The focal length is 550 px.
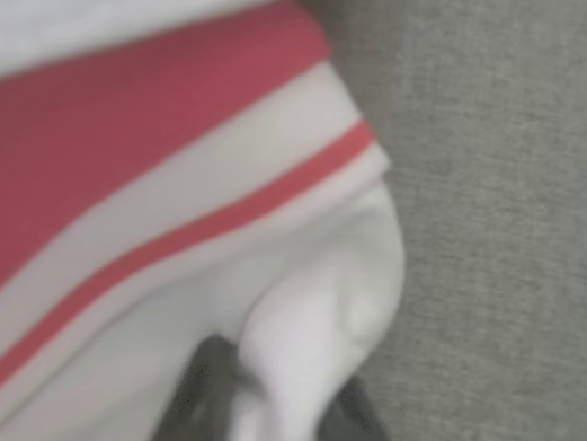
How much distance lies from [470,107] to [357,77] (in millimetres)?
22

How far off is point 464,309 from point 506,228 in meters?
0.018

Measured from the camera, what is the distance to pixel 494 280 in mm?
99

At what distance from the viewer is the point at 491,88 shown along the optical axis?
0.114 m

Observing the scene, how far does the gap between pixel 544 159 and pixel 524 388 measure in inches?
1.73

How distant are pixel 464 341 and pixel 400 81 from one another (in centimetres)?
5.1

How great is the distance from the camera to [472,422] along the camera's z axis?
0.090 m

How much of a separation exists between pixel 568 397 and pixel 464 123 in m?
0.053

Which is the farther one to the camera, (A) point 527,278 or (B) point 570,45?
(B) point 570,45

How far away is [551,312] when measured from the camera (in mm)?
98

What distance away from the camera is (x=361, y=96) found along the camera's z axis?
0.357ft

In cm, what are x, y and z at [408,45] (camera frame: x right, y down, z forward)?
(2.2, -3.4, 11.5)

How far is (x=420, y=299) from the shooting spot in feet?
0.314

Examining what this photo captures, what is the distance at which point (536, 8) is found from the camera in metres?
0.123

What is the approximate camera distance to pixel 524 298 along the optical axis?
98 mm

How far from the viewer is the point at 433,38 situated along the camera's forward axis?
0.381 feet

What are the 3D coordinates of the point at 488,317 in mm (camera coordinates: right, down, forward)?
(34, 17, 96)

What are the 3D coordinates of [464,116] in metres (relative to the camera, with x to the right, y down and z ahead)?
(0.032, -0.019, 0.110)
